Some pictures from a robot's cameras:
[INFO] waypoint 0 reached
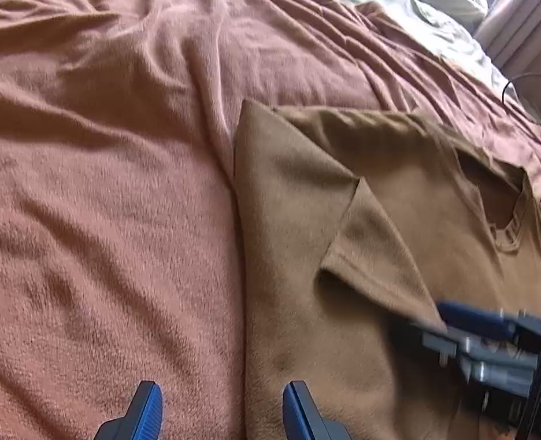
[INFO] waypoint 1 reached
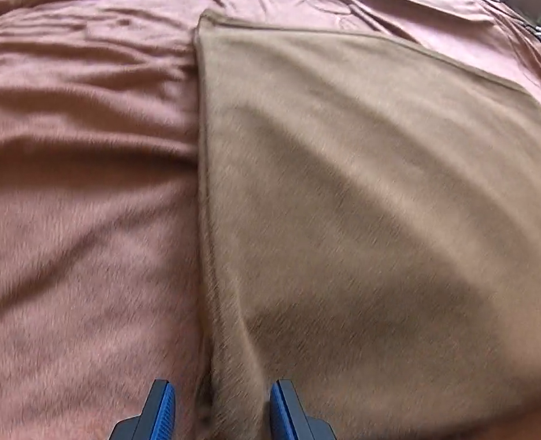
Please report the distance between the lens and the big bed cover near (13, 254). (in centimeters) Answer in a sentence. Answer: Its depth is about 13.1 cm.
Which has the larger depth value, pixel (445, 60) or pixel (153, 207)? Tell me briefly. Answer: Farther: pixel (445, 60)
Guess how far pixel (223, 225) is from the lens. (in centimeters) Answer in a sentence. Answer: That's 14.3 cm.
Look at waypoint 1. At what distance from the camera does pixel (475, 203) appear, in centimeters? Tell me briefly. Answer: 18.7 cm from the camera.
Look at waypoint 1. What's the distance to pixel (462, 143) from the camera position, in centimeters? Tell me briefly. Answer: Around 22.4 cm.
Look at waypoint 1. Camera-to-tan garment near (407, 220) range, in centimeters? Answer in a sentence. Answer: It's 16.1 cm away.
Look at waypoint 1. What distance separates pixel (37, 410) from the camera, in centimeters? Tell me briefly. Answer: Close to 9.7 cm.
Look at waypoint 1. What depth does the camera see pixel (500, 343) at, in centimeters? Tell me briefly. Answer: Approximately 13.4 cm.
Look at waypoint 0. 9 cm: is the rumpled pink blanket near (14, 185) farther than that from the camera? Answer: yes
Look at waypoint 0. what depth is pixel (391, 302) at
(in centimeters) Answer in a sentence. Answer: Its depth is about 18.0 cm.
